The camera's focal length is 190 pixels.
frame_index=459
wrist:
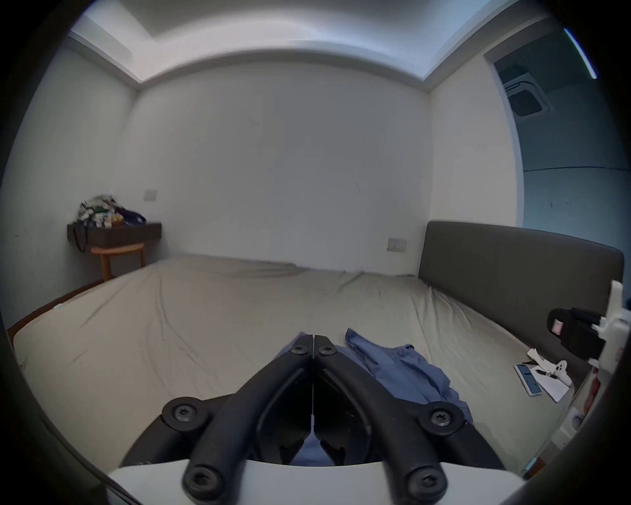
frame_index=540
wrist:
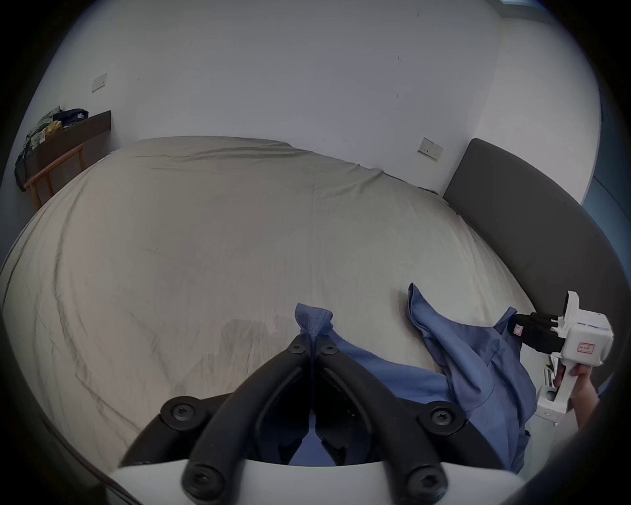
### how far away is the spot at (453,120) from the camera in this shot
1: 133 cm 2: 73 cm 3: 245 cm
2

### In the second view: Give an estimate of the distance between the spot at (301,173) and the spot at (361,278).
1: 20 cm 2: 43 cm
2

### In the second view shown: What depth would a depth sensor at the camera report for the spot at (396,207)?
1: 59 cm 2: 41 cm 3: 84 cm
1

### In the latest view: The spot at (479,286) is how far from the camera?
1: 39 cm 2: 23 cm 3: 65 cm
1

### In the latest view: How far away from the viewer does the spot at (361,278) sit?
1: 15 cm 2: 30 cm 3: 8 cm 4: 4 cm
2

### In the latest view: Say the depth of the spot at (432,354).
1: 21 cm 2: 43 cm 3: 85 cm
1

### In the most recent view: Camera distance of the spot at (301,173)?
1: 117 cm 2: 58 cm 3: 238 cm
2

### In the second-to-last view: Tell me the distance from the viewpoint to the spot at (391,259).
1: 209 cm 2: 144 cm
2

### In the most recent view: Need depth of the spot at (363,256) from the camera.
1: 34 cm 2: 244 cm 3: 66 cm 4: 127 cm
1

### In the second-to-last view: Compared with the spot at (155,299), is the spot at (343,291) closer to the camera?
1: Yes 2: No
2

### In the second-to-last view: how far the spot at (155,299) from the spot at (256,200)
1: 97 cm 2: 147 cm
1

